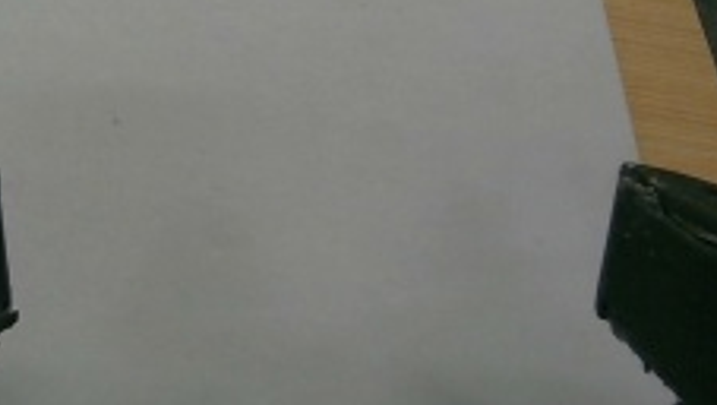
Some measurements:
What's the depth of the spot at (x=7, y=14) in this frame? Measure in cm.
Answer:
Estimated at 16.1 cm.
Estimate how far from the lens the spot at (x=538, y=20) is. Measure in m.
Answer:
Roughly 0.186 m from the viewpoint.
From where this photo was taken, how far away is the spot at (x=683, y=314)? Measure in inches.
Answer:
3.4 in.
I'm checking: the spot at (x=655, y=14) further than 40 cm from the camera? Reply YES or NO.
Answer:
NO.
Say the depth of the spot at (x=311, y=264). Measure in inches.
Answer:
Approximately 5.4 in.
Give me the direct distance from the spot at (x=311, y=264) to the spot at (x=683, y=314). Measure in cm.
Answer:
That's roughly 6.9 cm.
